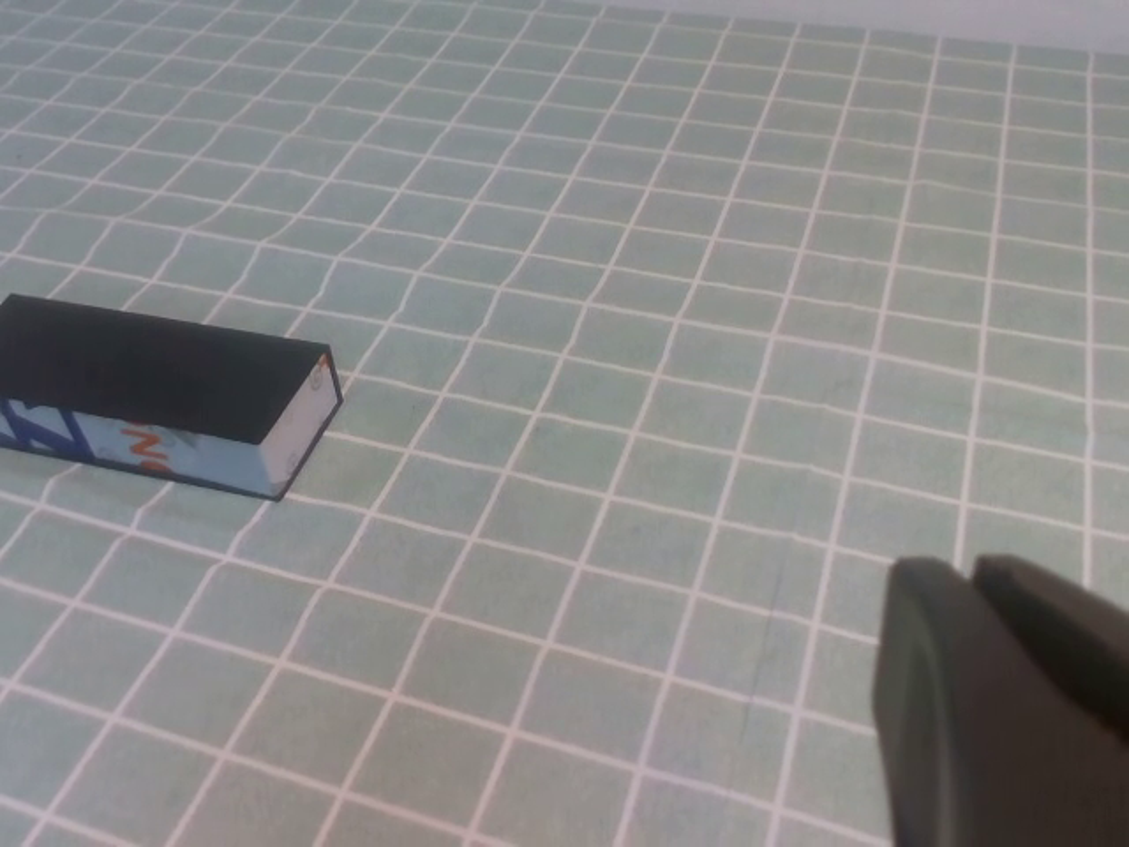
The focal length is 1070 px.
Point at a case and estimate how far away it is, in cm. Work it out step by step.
Location: (150, 397)
Edge pixels: (152, 475), (176, 322)
Size in pixels = sqrt((176 - 152)**2 + (475 - 322)**2) = 155 px
Actual size ~ 7.4 cm
Depth = focal length * actual size / size in pixels = 1070 * 7.4 / 155 = 51.1 cm
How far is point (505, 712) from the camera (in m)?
0.405
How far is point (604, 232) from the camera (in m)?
0.619
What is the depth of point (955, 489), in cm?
47.2
